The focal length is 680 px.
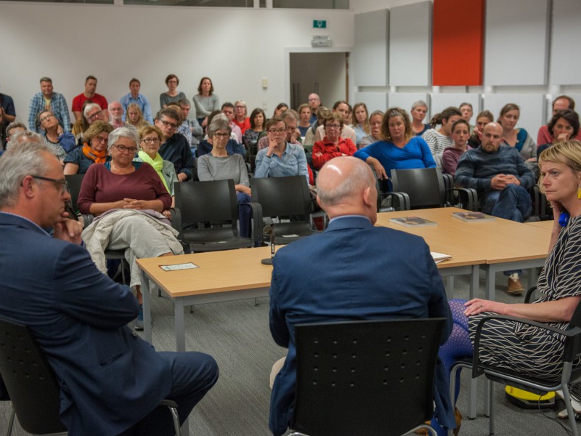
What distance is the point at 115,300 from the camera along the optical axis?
218 centimetres

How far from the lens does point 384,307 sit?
79.1 inches

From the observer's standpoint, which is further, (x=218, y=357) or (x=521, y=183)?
(x=521, y=183)

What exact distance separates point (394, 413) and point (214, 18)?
39.2ft

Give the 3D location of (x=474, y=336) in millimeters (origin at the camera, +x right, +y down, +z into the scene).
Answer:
(750, 484, 2773)

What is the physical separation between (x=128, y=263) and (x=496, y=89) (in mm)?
7220

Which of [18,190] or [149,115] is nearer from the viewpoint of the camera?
[18,190]

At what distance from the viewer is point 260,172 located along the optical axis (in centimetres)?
632

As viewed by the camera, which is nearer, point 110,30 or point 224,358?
point 224,358

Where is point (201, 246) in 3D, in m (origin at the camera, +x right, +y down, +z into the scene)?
(-0.67, 0.22, 5.12)

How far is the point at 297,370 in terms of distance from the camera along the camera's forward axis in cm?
202

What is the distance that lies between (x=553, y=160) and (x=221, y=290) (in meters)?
1.51

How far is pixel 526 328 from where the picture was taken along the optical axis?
275cm

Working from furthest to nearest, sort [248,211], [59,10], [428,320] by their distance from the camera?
[59,10] > [248,211] > [428,320]

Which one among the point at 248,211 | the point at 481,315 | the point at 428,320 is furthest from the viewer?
the point at 248,211

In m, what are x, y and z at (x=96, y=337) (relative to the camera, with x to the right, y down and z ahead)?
(-0.62, 0.38, 2.19)

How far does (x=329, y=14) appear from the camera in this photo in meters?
13.9

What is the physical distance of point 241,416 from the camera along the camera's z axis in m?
3.42

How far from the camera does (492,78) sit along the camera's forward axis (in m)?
10.2

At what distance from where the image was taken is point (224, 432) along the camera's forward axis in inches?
128

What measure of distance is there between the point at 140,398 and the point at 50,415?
11.6 inches

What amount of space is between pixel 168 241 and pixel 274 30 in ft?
31.5

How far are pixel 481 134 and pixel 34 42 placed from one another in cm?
828
